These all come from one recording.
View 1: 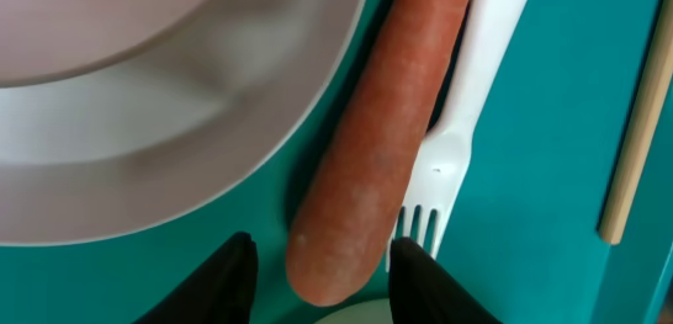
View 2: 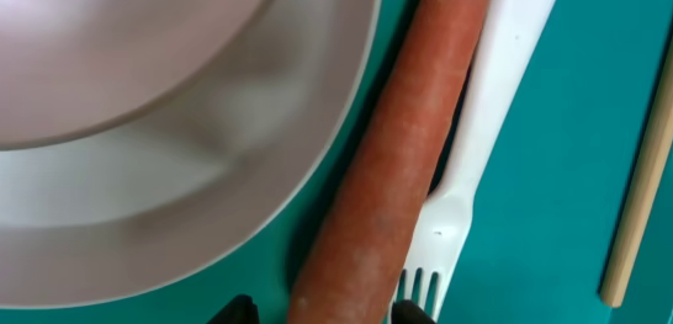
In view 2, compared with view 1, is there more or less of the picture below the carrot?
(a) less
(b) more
(a)

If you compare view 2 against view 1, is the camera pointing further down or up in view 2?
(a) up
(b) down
(a)

